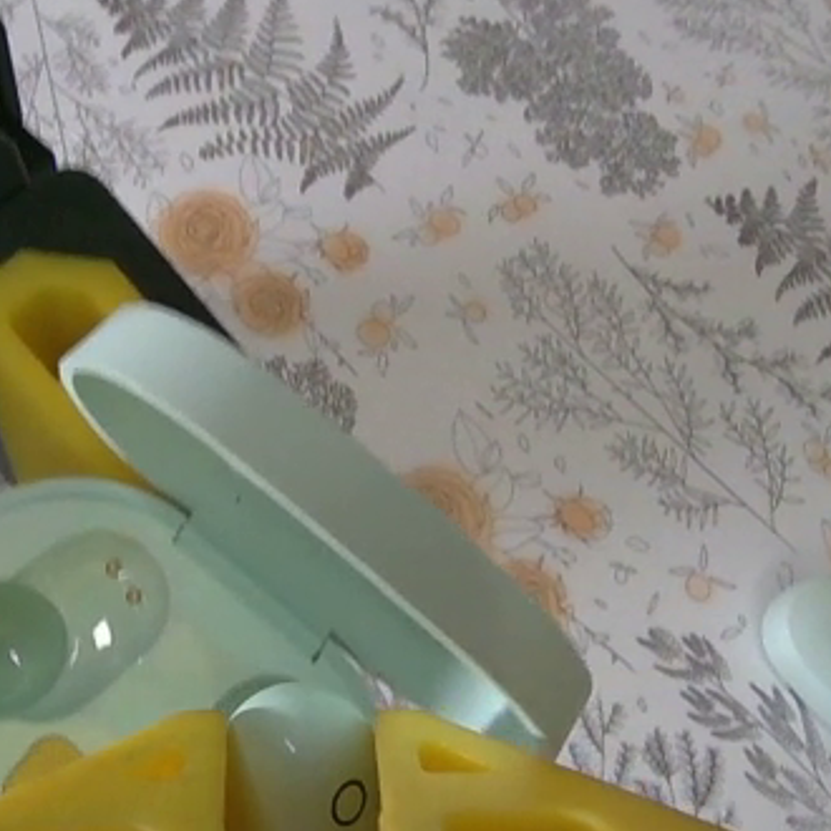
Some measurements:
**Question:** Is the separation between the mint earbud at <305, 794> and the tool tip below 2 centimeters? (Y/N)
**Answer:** Y.

